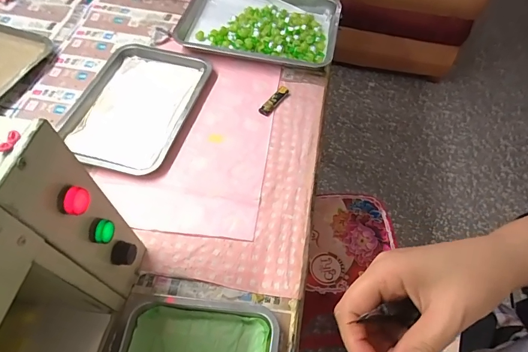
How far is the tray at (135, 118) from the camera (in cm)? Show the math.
Opposite edges: (161, 49), (95, 167)
Real size: about 26.4 cm
Size in pixels = sqrt((161 - 95)^2 + (167 - 49)^2) = 135 px
Focal length: about 350 px
Depth = focal length * real size / size in pixels = 350 * 26.4 / 135 = 68.4 cm
